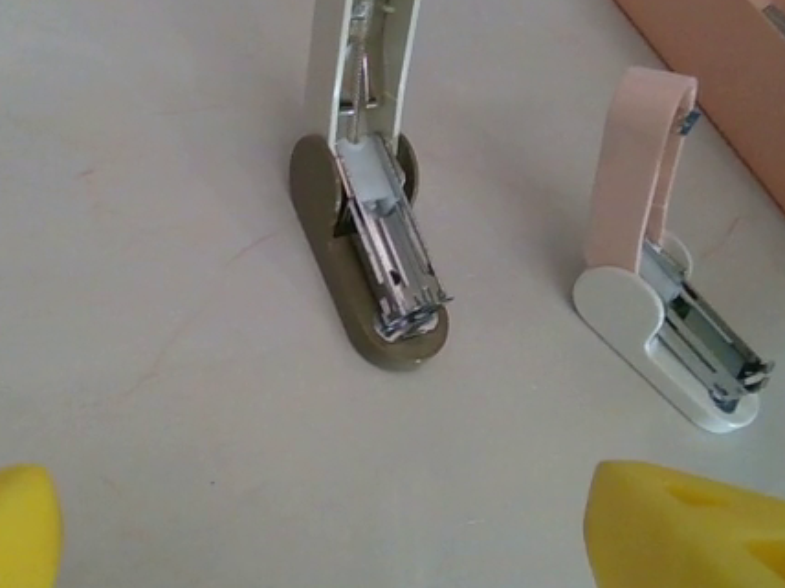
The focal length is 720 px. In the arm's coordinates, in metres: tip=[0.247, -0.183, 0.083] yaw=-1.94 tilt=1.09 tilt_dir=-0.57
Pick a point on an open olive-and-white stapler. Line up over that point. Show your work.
Open olive-and-white stapler: at (375, 251)
Spot straight below the gripper: (204, 581)
Error right in the picture ≈ 0.034 m
Error up in the picture ≈ 0.076 m
Picture right, in the arm's axes = (cos(yaw), sin(yaw)) = (cos(-1.94), sin(-1.94)) = (-0.361, -0.933)
Picture up, in the arm's axes = (-sin(yaw), cos(yaw)) = (0.933, -0.361)
Move = error right × picture right + error up × picture up = 0.034 × (-0.361, -0.933) + 0.076 × (0.933, -0.361) = (0.059, -0.059) m
Goal = tip + move = (0.247, -0.183) + (0.059, -0.059) = (0.306, -0.242) m
Length of the move = √(0.059² + (-0.059)²) = 0.083 m
Lined up already (within 0.02 m)? 0.083 ≥ 0.02, so no
